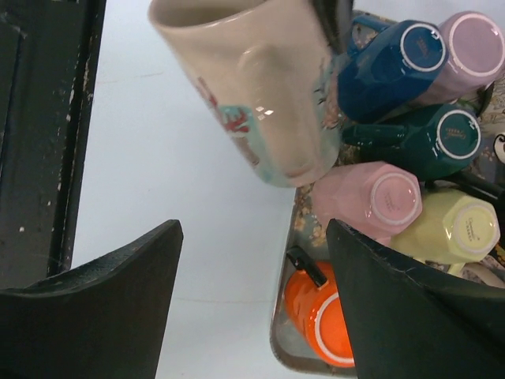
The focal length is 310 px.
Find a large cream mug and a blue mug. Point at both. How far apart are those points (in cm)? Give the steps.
Large cream mug: pixel (258, 59), depth ≈ 14.2 cm
Blue mug: pixel (387, 73), depth ≈ 29.9 cm
Gap in the image plane ≈ 13.8 cm
Depth gap = 29.9 − 14.2 = 15.7 cm
Straight-line distance = √(gap in the image plane² + depth gap²) = √(13.8² + 15.7²) = 20.9 cm
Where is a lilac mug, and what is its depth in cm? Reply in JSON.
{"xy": [474, 39], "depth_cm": 33.0}
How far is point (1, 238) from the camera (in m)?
0.322
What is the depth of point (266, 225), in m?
0.373
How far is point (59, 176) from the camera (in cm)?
33.6
